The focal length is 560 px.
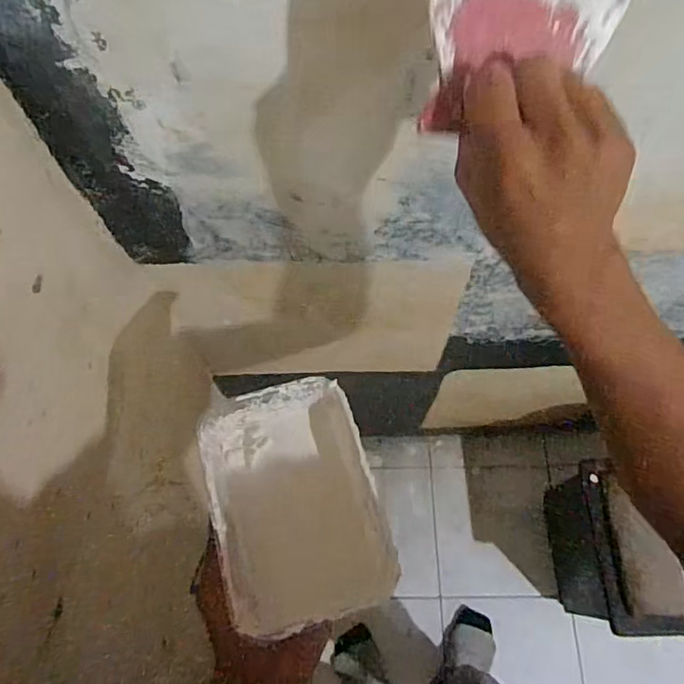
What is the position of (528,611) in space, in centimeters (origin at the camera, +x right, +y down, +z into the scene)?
(42.8, 61.8, 131.2)

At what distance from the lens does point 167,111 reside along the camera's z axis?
42.9 cm

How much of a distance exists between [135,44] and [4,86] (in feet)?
0.339

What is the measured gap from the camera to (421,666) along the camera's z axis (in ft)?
4.025

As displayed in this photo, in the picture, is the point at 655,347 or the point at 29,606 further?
the point at 29,606

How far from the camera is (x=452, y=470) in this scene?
1.402m

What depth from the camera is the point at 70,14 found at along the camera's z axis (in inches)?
13.63

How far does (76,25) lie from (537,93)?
0.971ft

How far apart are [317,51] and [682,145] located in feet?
1.060

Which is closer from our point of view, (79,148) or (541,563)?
(79,148)

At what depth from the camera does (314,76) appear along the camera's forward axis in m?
0.395

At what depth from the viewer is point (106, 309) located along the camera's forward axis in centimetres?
56.0

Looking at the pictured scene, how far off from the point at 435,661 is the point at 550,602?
0.299m

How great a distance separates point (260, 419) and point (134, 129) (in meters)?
0.257

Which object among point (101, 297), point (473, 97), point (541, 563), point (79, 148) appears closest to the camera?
point (473, 97)

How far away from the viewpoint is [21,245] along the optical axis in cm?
41.6

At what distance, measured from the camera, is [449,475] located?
4.576 feet

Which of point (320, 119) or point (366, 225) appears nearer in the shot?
point (320, 119)

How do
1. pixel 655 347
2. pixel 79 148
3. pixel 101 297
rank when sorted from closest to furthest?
pixel 655 347 → pixel 79 148 → pixel 101 297

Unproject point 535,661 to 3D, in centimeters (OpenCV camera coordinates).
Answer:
(43.0, 71.0, 127.7)

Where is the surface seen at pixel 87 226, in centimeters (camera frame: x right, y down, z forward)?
(-24.0, -11.0, 52.0)

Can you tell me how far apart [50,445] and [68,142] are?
9.87 inches

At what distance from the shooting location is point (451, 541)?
134.3 cm
